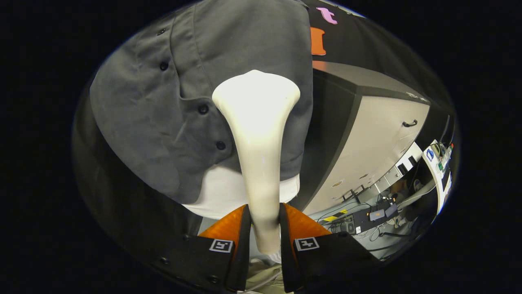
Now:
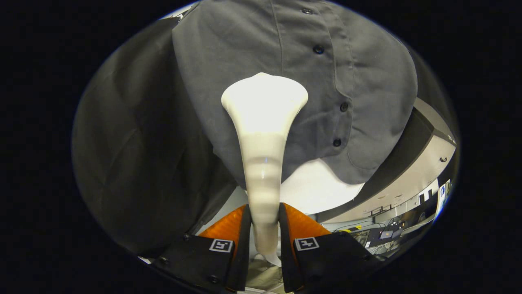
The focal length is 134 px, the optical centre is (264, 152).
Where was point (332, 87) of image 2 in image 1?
[183, 96]
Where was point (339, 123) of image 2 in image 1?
[209, 128]
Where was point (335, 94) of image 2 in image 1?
[188, 101]
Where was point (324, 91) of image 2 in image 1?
[178, 103]
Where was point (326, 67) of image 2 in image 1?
[172, 80]
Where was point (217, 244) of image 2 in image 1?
on the gripper
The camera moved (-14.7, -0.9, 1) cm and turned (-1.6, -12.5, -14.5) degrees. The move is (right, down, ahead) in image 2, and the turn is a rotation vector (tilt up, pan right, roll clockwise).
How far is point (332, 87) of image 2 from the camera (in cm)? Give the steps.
Same point in image 1: (183, 96)
Lens distortion: too large to triangulate
Depth by eye: about 14.9 cm
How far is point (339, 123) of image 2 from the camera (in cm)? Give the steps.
Same point in image 1: (209, 128)
Lens distortion: too large to triangulate
Depth by eye: about 18.6 cm
